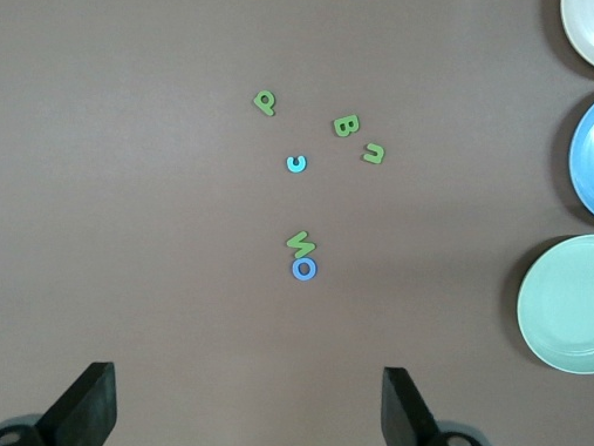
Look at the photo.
Question: Camera distance of the spot at pixel (49, 139)? In cm, please.
Answer: Approximately 61.8 cm.

Question: Camera distance of the spot at pixel (335, 351)? In cm, please.
Answer: Approximately 66.8 cm.

Question: Camera distance of the spot at pixel (330, 276)? In cm, please.
Answer: Approximately 65.2 cm.

Question: Camera distance of the spot at pixel (325, 162)? In cm, please.
Answer: Approximately 62.9 cm.

Question: Camera distance of the spot at pixel (87, 317)? In cm, please.
Answer: Approximately 65.5 cm.

